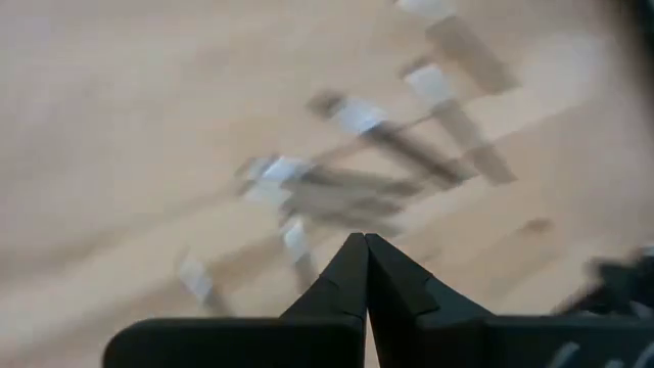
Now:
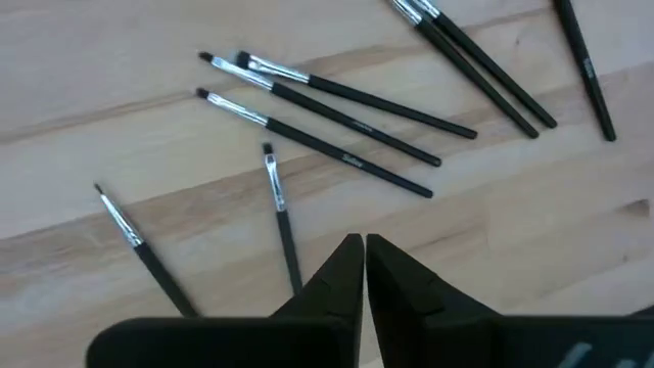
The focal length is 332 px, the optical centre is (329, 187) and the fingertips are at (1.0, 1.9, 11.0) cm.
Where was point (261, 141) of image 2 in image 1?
[277, 218]
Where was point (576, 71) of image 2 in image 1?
[463, 147]
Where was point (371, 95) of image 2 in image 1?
[347, 175]
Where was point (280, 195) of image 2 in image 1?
[298, 249]
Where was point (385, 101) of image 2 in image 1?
[357, 177]
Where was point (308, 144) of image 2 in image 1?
[311, 212]
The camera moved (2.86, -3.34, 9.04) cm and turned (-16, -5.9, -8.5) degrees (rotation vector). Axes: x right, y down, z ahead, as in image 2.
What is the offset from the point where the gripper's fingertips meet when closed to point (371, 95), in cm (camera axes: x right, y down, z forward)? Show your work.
Same point in image 1: (347, 175)
Lens distortion: small
With the camera's turn undone = (347, 175) rotated by (16, 5.9, 8.5) degrees = (392, 84)
Parallax in x = 392 − 371 = 21 px
Pixels from centre = 392 − 329 = 63 px
Depth = (focal length × move right − pixels from centre × move ahead) / parallax = (332 × 2.86 − 63 × 9.04) / 21 = (949.52 − 569.52) / 21 = 380 / 21 = 18.1 cm
Right of the camera = (x − centre x) × depth / focal length = (371 − 329) × 18.1 / 332 = 2.3 cm
Down from the camera = (y − centre y) × depth / focal length = (95 − 187) × 18.1 / 332 = -5.0 cm
Offset = (right, down, depth) − fingertips = (2.3, -5.0, 18.1) − (1.0, 1.9, 11.0) = (1.3, -6.9, 7.1) cm
Between the fingers? no
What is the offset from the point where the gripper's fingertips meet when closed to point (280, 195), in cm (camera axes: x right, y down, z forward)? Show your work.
Same point in image 1: (298, 249)
Lens distortion: small
With the camera's turn undone = (298, 249) rotated by (16, 5.9, 8.5) degrees = (331, 153)
Parallax in x = 331 − 280 = 51 px
Pixels from centre = 331 − 329 = 2 px
Depth = (focal length × move right − pixels from centre × move ahead) / parallax = (332 × 2.86 − 2 × 9.04) / 51 = (949.52 − 18.08) / 51 = 931.44 / 51 = 18.3 cm
Right of the camera = (x − centre x) × depth / focal length = (280 − 329) × 18.3 / 332 = -2.7 cm
Down from the camera = (y − centre y) × depth / focal length = (195 − 187) × 18.3 / 332 = 0.4 cm
Offset = (right, down, depth) − fingertips = (-2.7, 0.4, 18.3) − (1.0, 1.9, 11.0) = (-3.7, -1.5, 7.3) cm
Between the fingers? no
